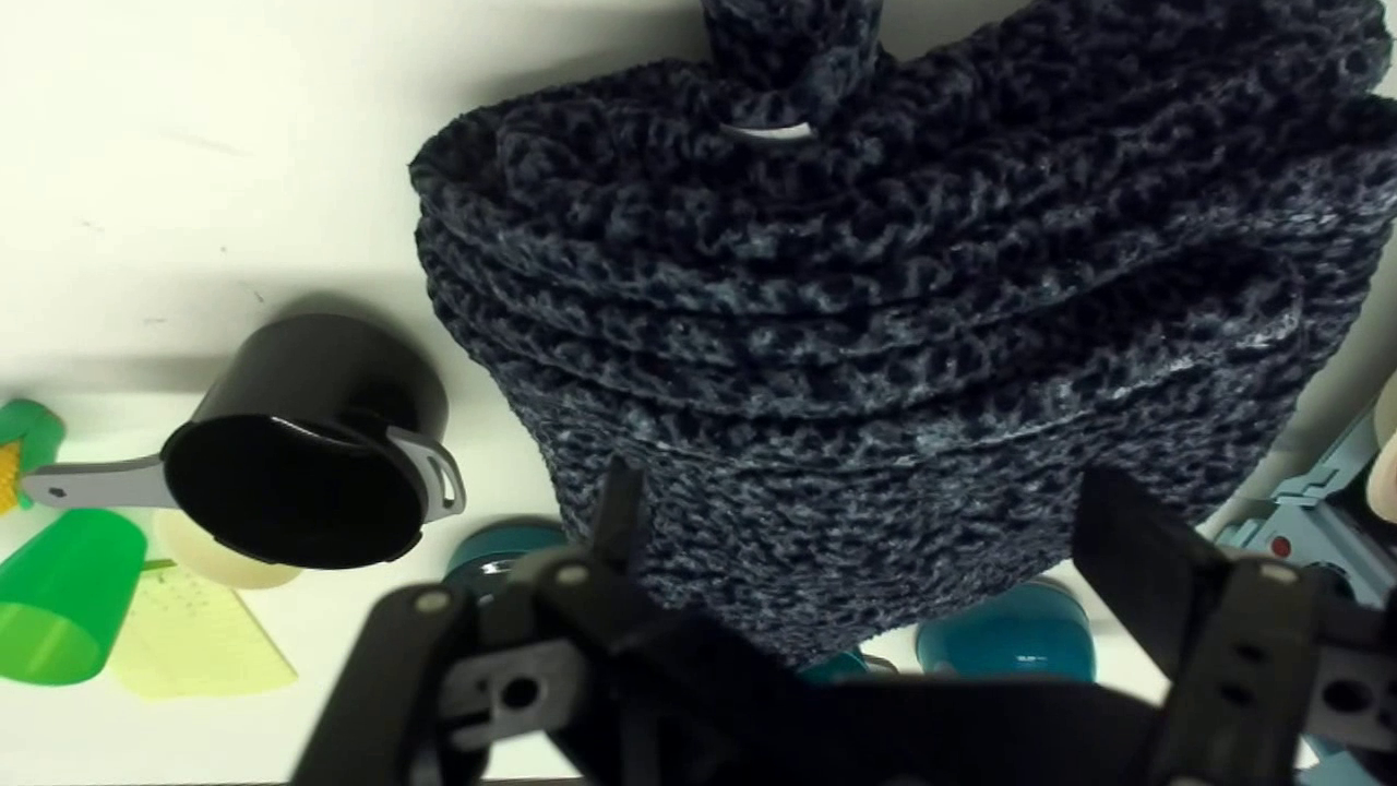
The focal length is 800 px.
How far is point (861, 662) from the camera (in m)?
0.570
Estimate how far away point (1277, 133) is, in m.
0.269
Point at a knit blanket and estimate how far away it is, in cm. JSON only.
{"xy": [947, 296], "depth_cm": 24.8}
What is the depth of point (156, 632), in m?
0.551
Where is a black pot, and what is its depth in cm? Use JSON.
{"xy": [308, 471], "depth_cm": 41.8}
